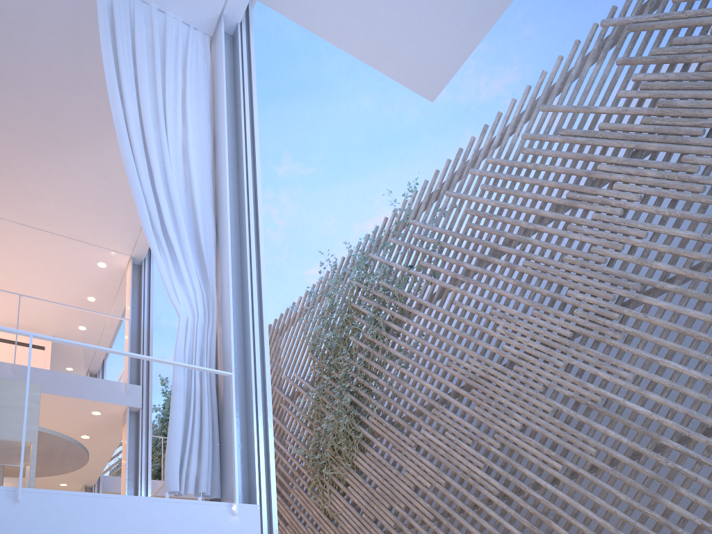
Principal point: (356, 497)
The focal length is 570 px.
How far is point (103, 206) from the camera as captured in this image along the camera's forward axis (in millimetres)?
3664

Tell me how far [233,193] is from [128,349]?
1762mm

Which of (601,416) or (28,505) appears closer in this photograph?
(28,505)

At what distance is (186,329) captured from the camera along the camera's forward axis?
88.7 inches

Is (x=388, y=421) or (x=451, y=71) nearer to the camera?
(x=451, y=71)

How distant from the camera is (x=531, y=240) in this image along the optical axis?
3339 mm

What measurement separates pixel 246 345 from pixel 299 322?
123 inches

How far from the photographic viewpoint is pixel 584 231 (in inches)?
121

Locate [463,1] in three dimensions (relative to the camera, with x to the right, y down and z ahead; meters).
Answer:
(0.54, -2.49, 2.87)

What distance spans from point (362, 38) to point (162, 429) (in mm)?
5632

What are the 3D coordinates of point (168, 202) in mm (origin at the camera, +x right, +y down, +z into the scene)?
(-770, -1209, 2349)

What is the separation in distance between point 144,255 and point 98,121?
1076 millimetres

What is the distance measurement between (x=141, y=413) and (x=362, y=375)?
1.68 metres

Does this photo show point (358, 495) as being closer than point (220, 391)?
No

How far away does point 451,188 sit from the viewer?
3996 millimetres

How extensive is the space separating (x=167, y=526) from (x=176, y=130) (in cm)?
180

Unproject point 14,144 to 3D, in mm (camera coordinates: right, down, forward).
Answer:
(-1906, -1963, 3190)

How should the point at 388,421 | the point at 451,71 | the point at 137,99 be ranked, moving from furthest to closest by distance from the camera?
the point at 388,421, the point at 451,71, the point at 137,99

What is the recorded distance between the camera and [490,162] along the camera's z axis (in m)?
3.66

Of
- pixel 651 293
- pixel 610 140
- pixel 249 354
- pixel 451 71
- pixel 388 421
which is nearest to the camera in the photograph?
pixel 249 354

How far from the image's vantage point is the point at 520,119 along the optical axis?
3.65m

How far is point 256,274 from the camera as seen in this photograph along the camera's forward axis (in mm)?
2338

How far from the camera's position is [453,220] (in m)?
3.95
